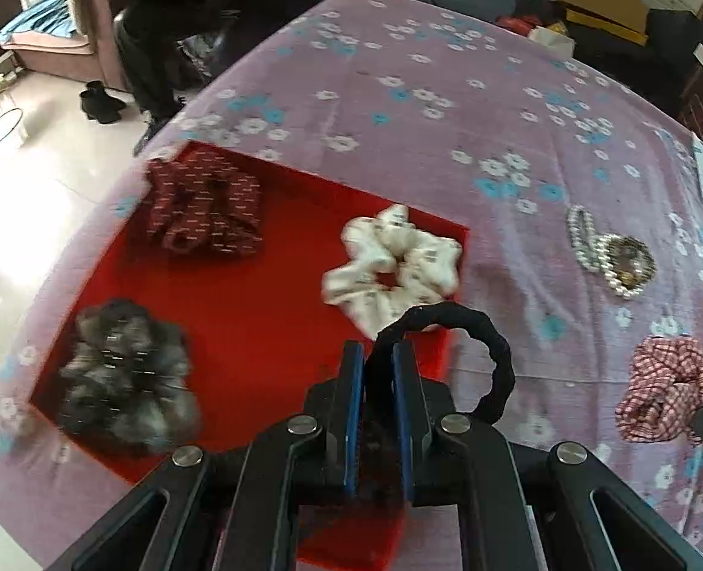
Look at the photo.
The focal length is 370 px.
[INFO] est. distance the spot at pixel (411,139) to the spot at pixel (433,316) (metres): 0.26
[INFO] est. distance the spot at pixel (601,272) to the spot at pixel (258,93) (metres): 0.39
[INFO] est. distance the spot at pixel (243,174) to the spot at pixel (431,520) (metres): 0.27
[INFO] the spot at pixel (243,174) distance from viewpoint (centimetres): 26
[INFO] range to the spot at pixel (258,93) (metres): 0.35
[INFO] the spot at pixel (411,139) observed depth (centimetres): 35
